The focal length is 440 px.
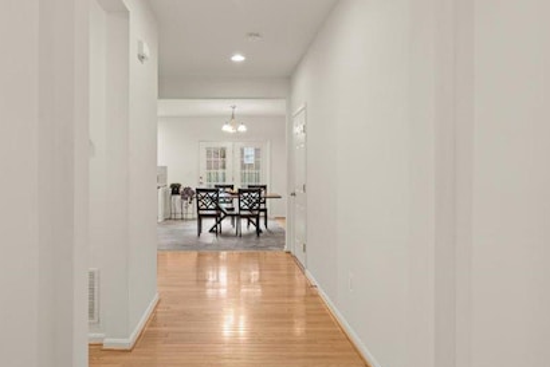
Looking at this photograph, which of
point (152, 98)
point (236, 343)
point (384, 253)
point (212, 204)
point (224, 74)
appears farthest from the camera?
point (212, 204)

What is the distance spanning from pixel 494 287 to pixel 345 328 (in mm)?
2017

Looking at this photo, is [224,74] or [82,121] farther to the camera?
[224,74]

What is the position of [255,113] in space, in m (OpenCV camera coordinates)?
(-0.50, -1.75, 10.97)

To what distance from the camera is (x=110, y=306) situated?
9.67 ft

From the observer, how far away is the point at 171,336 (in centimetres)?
319

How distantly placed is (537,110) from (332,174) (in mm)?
2637

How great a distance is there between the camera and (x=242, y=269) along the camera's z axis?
543cm

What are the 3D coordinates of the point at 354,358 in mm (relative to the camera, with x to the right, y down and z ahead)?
(508, 1132, 2929)

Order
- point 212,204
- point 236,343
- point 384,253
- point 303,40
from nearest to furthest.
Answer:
point 384,253, point 236,343, point 303,40, point 212,204

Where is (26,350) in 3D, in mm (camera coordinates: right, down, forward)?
(-845, 566, 1452)

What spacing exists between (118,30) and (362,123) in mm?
1769

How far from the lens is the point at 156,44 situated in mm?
3917

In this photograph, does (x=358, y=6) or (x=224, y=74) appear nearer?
(x=358, y=6)

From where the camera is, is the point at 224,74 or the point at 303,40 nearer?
the point at 303,40

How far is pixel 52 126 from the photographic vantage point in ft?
5.25

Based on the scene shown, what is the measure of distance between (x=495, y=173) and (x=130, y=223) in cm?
230

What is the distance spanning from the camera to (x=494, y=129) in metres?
1.53

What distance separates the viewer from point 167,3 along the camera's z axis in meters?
3.55

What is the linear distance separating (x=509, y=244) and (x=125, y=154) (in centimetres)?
235

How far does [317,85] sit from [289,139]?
83.5 inches

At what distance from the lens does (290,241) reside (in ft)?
21.6

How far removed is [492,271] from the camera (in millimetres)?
1545
